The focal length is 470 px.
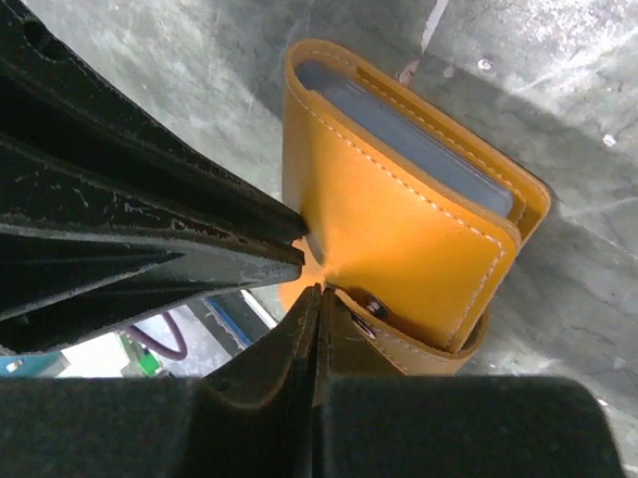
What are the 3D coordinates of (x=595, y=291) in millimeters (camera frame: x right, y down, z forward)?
(64, 12, 106)

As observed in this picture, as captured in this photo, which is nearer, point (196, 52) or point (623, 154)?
point (623, 154)

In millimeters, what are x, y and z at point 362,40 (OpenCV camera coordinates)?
(11, -50, 117)

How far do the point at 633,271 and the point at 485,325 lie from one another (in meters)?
0.040

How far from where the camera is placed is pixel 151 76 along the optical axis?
0.716ft

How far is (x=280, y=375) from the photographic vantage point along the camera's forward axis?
78 millimetres

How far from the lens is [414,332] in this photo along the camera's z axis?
122mm

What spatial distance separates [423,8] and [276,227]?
69 mm

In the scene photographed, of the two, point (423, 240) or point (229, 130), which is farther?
point (229, 130)

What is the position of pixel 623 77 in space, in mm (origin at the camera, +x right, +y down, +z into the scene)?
(53, -28, 79)

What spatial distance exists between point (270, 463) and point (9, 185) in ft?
0.227

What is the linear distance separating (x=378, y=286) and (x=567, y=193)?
0.050 meters

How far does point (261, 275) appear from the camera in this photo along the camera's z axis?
0.448ft

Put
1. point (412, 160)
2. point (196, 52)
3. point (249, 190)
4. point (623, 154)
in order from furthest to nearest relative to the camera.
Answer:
point (196, 52)
point (249, 190)
point (412, 160)
point (623, 154)

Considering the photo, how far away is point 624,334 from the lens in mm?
106

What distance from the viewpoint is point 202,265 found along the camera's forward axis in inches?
4.98

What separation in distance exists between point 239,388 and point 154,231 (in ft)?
0.160

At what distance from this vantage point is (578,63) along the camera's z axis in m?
0.083

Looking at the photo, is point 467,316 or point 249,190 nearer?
point 467,316

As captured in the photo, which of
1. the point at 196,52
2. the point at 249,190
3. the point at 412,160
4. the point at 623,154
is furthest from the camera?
the point at 196,52

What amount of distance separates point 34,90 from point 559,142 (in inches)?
4.15

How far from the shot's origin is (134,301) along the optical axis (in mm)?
137

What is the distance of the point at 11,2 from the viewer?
0.317 feet
